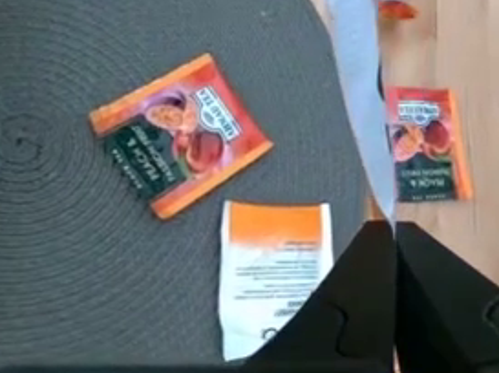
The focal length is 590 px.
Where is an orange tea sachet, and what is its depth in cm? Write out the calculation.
Location: (181, 136)
Opposite edges: (123, 171), (234, 93)
Apparent span = sqrt((234 - 123)**2 + (171 - 93)**2) = 136 px
Real span ~ 7.3 cm
Depth = focal length * real span / apparent span = 590 * 7.3 / 136 = 31.7 cm
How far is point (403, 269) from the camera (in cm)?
8.5
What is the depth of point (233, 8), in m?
0.353
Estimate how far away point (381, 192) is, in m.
0.096
